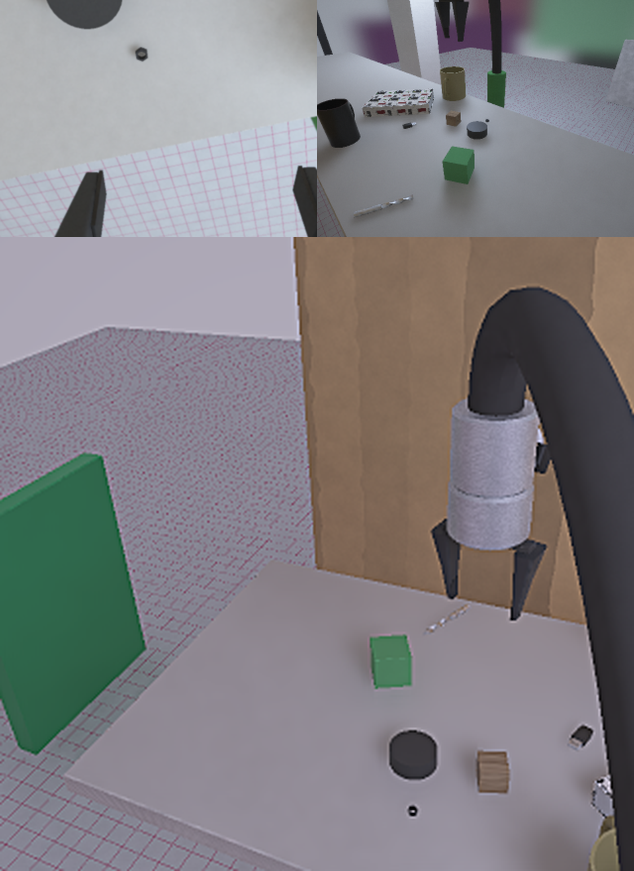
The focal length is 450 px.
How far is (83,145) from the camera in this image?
17.05 inches

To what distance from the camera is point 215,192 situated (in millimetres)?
1705

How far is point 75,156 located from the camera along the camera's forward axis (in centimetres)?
44.1

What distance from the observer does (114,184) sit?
166.8 cm

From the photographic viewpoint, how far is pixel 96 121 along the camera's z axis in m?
0.415

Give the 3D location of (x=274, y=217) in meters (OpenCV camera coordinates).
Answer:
(0.473, 0.405, 1.798)

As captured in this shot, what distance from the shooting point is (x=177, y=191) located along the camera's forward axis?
169.6 cm

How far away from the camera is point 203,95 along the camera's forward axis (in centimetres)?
40.0

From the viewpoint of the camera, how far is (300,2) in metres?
0.350

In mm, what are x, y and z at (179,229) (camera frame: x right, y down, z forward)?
(89, 468, 1837)

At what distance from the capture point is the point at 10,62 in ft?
1.236
